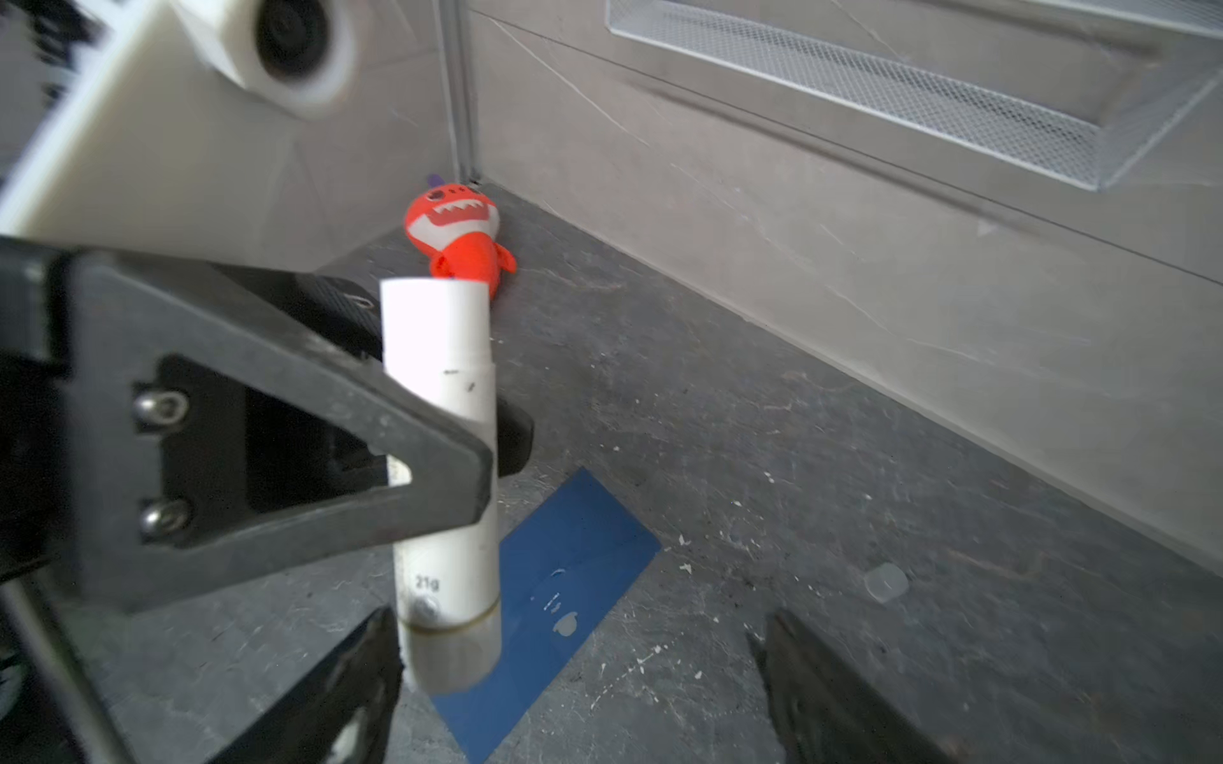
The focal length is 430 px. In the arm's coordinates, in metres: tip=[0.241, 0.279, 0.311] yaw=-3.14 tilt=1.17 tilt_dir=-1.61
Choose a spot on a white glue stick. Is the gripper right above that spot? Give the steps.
White glue stick: at (441, 338)
Where the gripper would land: (536, 727)
Offset right in the image ~ -0.033 m
Offset up in the image ~ 0.043 m
Image right, in the arm's axes = (cos(yaw), sin(yaw)) = (cos(-3.14), sin(-3.14)) = (-1.000, -0.002)
Image up, in the arm's axes = (-sin(yaw), cos(yaw)) = (0.002, -1.000)
Move = offset right * image right + offset up * image up = -0.033 * (-1.000, -0.002) + 0.043 * (0.002, -1.000) = (0.033, -0.043) m
New position = tip + move = (0.241, 0.279) + (0.033, -0.043) = (0.274, 0.236) m
Distance to move = sqrt(0.033**2 + (-0.043)**2) = 0.054 m
Lined up (within 0.02 m)? 0.054 >= 0.02, so no
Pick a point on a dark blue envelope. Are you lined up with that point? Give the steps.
Dark blue envelope: at (569, 581)
Where the gripper would land: (536, 727)
Offset right in the image ~ 0.022 m
Offset up in the image ~ 0.099 m
Image right, in the arm's axes = (cos(yaw), sin(yaw)) = (cos(-3.14), sin(-3.14)) = (-1.000, -0.002)
Image up, in the arm's axes = (-sin(yaw), cos(yaw)) = (0.002, -1.000)
Move = offset right * image right + offset up * image up = 0.022 * (-1.000, -0.002) + 0.099 * (0.002, -1.000) = (-0.022, -0.099) m
New position = tip + move = (0.241, 0.279) + (-0.022, -0.099) = (0.219, 0.180) m
Distance to move = sqrt((-0.022)**2 + (-0.099)**2) = 0.101 m
Lined up (within 0.02 m)? 0.101 >= 0.02, so no
